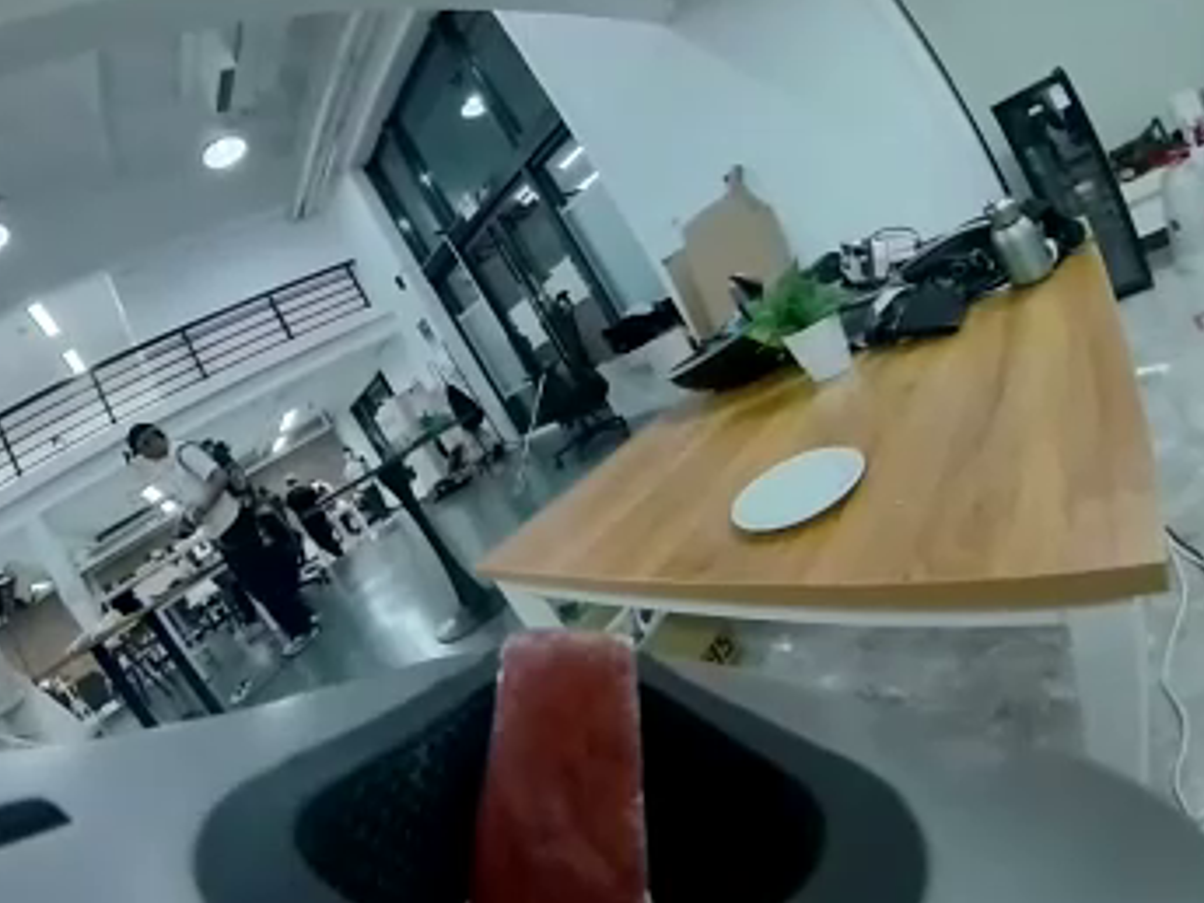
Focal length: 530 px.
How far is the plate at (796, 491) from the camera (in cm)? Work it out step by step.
True span ≈ 15.5 cm
Edge pixels: (733, 520), (867, 459)
Apparent span = sqrt((867 - 733)^2 + (520 - 459)^2) = 147 px
Distance from the camera = focal length * true span / apparent span = 530 * 15.5 / 147 = 55.9 cm
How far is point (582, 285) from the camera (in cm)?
471.1
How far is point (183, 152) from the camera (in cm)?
488.1
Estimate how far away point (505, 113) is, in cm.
442.6
